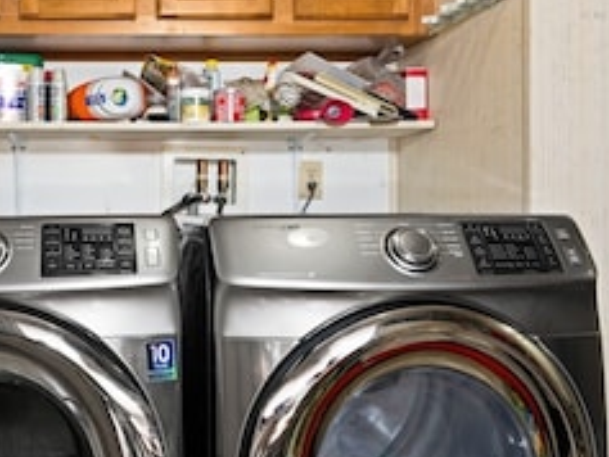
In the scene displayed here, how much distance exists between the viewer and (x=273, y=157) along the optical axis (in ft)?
8.86

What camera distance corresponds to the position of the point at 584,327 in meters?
1.70

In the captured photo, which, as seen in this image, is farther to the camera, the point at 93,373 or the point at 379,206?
the point at 379,206

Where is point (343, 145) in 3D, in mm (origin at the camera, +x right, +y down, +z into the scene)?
(100, -241, 2756)

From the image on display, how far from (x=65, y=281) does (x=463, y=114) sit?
121 cm

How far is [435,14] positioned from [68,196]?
1107mm

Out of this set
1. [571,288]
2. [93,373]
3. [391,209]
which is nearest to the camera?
[93,373]

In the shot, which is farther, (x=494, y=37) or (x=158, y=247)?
(x=494, y=37)

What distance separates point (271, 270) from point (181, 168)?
116 cm

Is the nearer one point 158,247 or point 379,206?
point 158,247

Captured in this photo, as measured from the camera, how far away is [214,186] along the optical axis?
2.64 meters

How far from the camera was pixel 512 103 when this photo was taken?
82.8 inches

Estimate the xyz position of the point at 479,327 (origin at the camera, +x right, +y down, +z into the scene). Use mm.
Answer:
(282, 168, 1600)

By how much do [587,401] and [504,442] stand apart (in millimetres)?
157

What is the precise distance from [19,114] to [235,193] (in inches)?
26.0

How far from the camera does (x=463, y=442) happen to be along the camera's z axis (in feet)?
5.48

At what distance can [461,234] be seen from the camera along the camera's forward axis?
1699 mm

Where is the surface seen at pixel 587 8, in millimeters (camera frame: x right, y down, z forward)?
(563, -448, 2066)

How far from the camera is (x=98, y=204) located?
102 inches

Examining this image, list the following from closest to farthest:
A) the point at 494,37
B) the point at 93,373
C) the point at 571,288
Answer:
the point at 93,373
the point at 571,288
the point at 494,37

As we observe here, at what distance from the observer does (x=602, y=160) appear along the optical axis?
2059mm

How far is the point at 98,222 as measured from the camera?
1590mm

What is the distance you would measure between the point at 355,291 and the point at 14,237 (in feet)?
1.94
